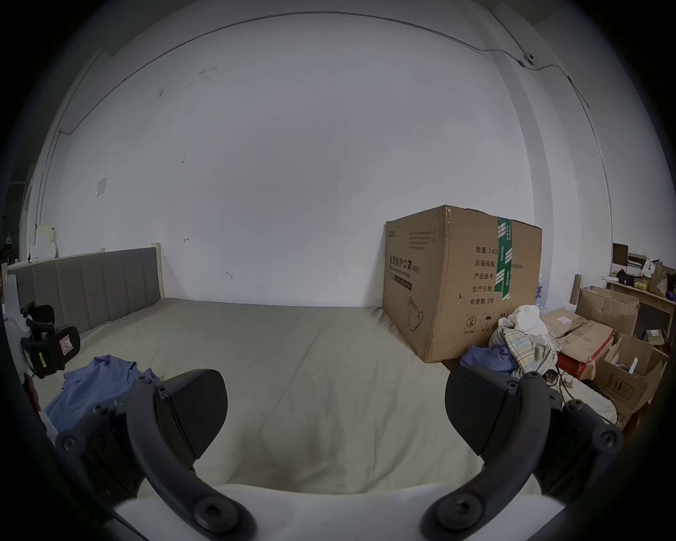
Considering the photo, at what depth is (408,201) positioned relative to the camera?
109.1cm

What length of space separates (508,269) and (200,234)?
5.117ft

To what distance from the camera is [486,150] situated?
1.043m

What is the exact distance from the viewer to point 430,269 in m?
0.600

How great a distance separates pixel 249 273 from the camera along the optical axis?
3.625ft

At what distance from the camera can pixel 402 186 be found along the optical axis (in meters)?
1.075

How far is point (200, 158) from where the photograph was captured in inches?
38.26

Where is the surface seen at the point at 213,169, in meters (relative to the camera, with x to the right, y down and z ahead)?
(-0.783, -0.637, 0.994)

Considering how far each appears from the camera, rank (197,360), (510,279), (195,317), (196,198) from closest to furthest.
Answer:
(197,360) → (510,279) → (195,317) → (196,198)

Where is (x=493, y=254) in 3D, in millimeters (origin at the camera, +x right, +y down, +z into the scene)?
(500, -53, 521)

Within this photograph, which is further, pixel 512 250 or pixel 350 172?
pixel 350 172

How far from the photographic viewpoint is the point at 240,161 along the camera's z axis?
100.2 cm

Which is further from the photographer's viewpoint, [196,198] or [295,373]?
[196,198]

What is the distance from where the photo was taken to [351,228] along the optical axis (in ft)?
3.616

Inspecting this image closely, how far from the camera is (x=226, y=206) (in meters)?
1.039

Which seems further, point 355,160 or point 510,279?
point 355,160

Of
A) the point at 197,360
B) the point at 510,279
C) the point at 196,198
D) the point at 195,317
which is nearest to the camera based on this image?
the point at 197,360

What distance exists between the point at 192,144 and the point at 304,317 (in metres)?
1.365

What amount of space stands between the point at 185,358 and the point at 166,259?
0.960 metres

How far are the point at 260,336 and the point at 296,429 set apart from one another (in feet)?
1.493

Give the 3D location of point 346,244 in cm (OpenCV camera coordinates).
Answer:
(4.8, -15.1, 111.5)

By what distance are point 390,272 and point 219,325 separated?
867 mm

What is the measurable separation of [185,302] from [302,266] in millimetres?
811
